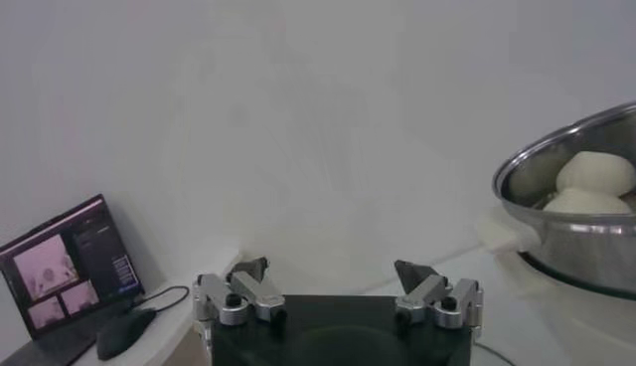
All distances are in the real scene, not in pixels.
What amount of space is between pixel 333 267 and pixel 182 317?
0.331 m

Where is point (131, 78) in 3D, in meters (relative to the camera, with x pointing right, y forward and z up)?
(-0.425, 0.741, 0.251)

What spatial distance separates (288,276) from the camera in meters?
0.761

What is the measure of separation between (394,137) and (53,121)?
2.668 ft

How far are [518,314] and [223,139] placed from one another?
63.5 cm

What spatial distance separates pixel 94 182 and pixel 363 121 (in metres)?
0.667

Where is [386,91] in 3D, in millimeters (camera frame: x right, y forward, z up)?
(135, 651, 193)

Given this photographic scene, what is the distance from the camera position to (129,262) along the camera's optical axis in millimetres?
794

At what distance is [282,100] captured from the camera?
691 mm

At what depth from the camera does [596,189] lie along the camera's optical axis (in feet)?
1.254

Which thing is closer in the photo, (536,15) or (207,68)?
(536,15)

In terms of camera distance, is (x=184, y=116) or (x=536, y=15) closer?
(x=536, y=15)

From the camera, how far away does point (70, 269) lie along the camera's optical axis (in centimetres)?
82.1

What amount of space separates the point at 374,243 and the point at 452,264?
163mm

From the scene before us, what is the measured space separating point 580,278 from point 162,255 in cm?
81.1

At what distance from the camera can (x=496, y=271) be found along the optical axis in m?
0.580

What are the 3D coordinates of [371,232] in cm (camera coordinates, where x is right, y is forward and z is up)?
(11.5, 70.8, -9.4)

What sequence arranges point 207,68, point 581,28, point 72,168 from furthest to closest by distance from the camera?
point 72,168 → point 207,68 → point 581,28

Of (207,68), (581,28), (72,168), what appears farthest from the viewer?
(72,168)

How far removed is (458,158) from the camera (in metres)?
0.650

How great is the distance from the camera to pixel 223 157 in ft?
2.417

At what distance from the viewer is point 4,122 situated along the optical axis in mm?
813

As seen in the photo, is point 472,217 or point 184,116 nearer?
point 472,217
